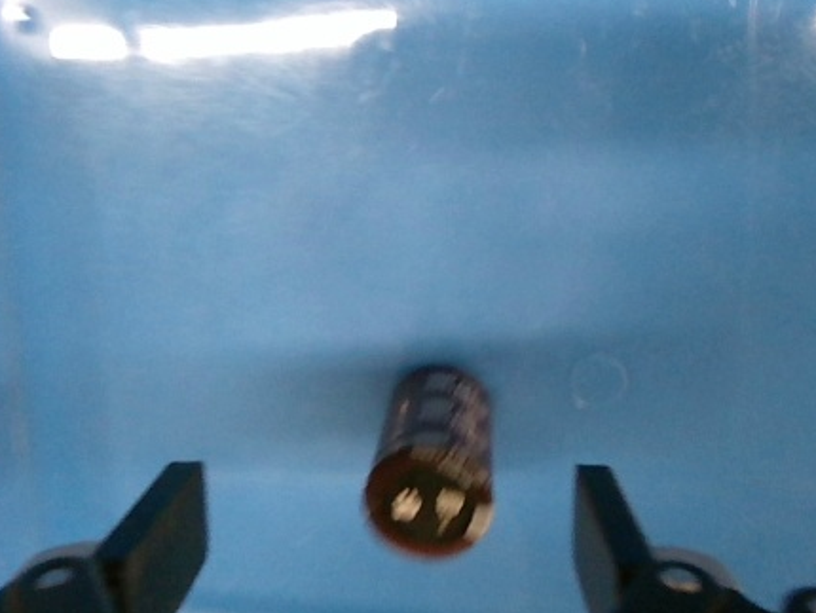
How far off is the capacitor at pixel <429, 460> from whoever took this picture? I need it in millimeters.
About 163 millimeters
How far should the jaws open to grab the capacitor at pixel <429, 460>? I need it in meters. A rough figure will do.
About 0.03 meters
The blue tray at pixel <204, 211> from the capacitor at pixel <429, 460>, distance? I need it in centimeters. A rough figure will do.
About 9 centimeters
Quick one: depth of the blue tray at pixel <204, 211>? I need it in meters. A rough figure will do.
About 0.20 meters
